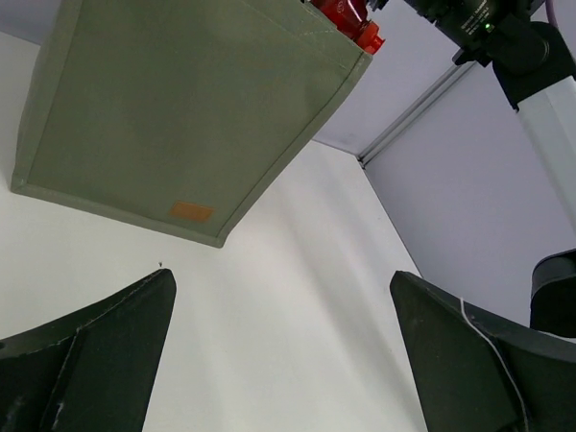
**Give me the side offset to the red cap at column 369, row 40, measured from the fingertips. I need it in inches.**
2.8 in right

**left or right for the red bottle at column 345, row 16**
right

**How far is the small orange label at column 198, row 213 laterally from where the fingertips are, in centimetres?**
11.5 cm left

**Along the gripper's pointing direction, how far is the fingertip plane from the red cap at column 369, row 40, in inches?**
approximately 10.6 in

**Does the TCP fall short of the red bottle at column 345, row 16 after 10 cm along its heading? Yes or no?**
yes

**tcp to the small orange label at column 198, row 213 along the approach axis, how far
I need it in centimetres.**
approximately 24.0 cm

